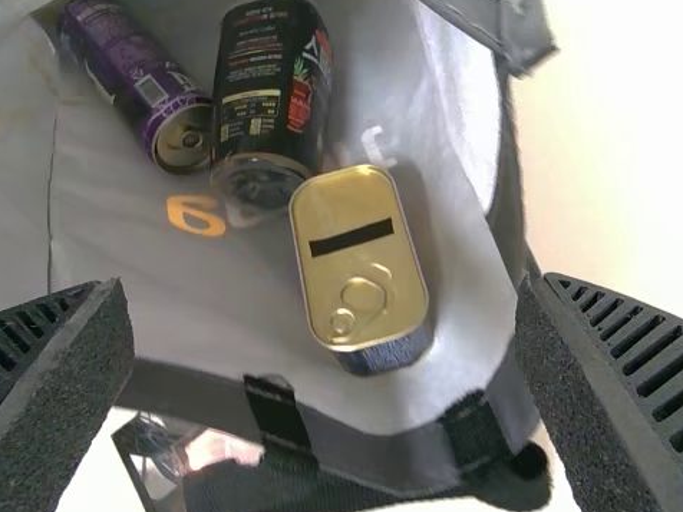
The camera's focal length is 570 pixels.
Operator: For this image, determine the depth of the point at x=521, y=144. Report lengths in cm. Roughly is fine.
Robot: I'd estimate 33cm.
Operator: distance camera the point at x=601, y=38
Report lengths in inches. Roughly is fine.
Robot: The camera is 14in from the point at x=601, y=38.
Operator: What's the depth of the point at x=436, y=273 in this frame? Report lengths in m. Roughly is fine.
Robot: The point at x=436, y=273 sits about 0.30m away.
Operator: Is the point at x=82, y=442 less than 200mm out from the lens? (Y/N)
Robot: Y
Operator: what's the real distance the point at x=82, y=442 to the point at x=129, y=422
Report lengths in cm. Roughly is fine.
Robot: It comes to 24cm.
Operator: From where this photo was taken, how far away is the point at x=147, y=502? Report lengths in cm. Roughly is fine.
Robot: About 30cm from the camera.
